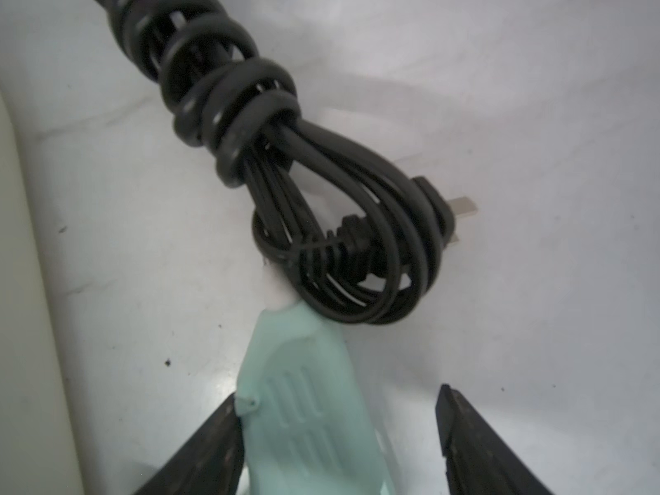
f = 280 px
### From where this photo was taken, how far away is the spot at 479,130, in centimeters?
8.6cm from the camera.

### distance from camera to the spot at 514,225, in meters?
The spot at 514,225 sits about 0.088m away.

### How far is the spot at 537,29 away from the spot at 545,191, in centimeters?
Straight line: 4.6cm.

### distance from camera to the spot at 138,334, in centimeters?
About 10.6cm from the camera.

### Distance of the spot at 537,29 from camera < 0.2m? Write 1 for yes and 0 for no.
1

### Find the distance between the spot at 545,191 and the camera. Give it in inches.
The spot at 545,191 sits about 3.4in away.

